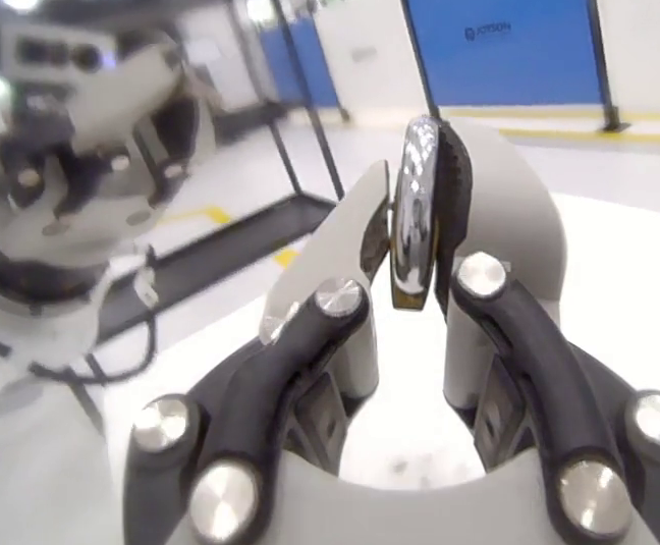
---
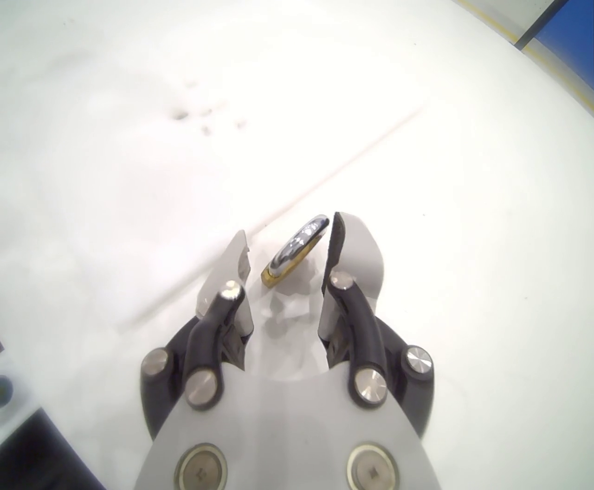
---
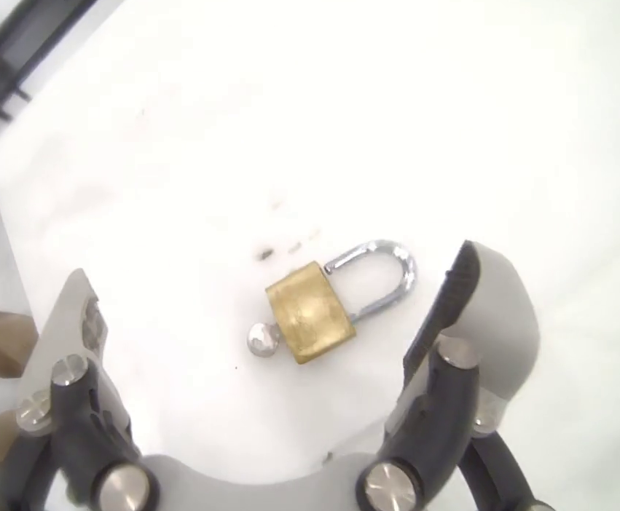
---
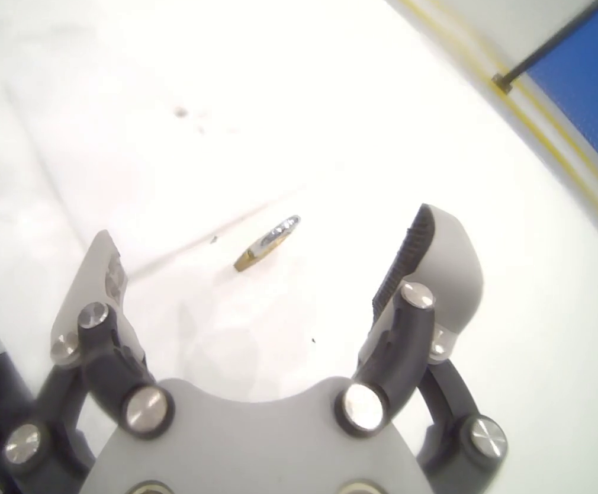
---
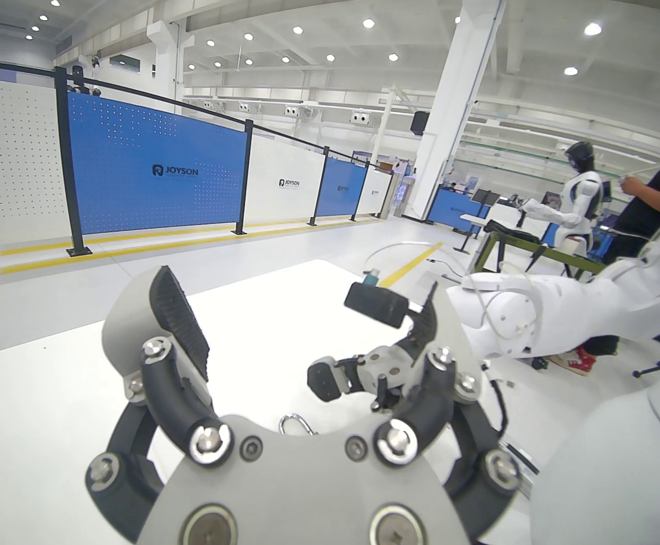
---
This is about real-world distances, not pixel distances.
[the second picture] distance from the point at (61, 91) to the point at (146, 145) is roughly 0.3 ft
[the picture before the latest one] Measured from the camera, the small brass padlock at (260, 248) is 0.6 ft away.
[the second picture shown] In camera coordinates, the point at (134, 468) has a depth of 0.4 ft.
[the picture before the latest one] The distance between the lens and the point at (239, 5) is 1.0 ft.
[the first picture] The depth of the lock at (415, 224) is 0.4 ft.
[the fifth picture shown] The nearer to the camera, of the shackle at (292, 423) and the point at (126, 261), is the shackle at (292, 423).
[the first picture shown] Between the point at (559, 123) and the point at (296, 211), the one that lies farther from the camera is the point at (559, 123).
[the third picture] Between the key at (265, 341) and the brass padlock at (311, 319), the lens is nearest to the brass padlock.
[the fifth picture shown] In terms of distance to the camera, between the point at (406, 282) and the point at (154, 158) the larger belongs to the point at (406, 282).
